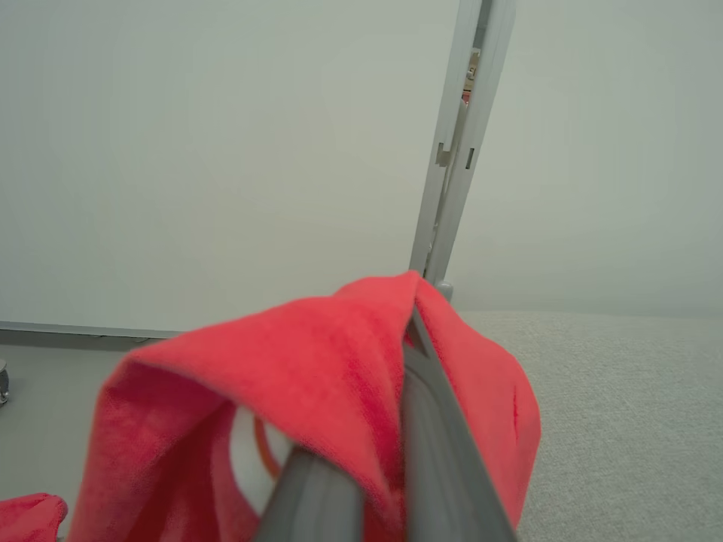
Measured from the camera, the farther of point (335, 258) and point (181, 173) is point (335, 258).
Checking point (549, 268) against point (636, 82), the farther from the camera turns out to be point (549, 268).
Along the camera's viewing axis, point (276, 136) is 0.582 m out.
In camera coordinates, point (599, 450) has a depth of 0.281 m.
